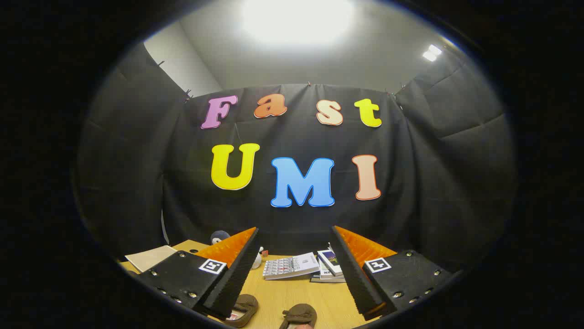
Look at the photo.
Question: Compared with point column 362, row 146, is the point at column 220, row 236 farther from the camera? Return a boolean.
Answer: False

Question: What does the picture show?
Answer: A fisheye view past two open gripper jaws shows a wooden desk with brown shoes, a keyboard and other items, in front of black cloth with colorful letters spelling "Fast UMI".

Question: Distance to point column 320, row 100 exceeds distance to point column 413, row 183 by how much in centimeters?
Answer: Roughly 21.4 cm.

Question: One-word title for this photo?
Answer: Letters

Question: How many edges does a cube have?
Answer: A cube has 12 edges.

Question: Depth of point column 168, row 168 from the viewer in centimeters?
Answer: Roughly 84.9 cm.

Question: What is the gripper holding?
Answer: Nothing, its jaws are open

